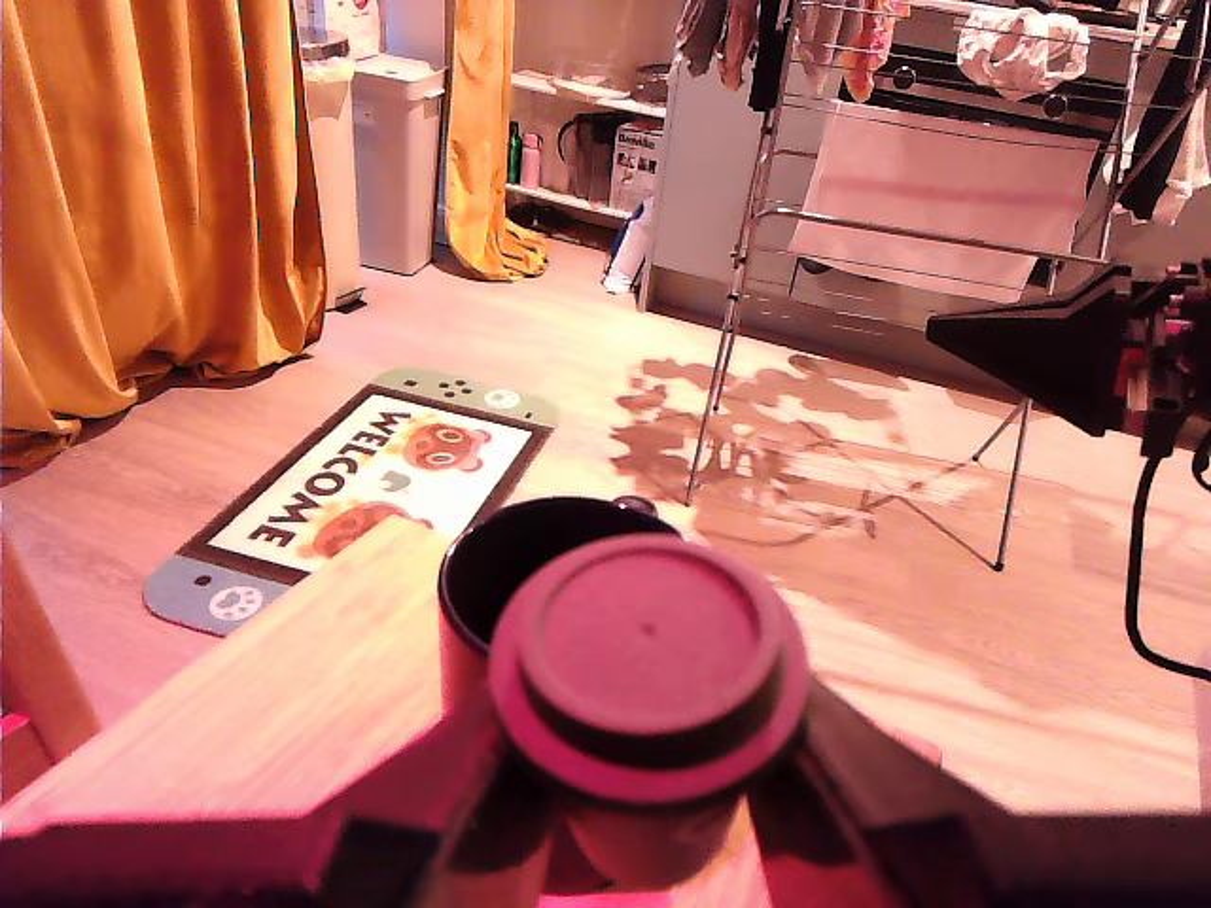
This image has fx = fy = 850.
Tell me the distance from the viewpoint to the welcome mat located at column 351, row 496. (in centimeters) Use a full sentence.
Measured from the camera, the welcome mat located at column 351, row 496 is 163.4 centimeters away.
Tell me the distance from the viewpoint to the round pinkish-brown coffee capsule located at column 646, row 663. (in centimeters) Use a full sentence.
Measured from the camera, the round pinkish-brown coffee capsule located at column 646, row 663 is 8.7 centimeters away.
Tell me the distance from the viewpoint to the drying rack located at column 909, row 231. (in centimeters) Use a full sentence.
Measured from the camera, the drying rack located at column 909, row 231 is 155.9 centimeters away.
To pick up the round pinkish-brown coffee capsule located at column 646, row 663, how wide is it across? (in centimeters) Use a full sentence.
The round pinkish-brown coffee capsule located at column 646, row 663 is roughly 3.4 centimeters across.
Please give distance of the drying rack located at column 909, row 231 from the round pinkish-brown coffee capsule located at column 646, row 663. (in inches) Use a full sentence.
Measured point to point, the drying rack located at column 909, row 231 and the round pinkish-brown coffee capsule located at column 646, row 663 are 64.1 inches apart.
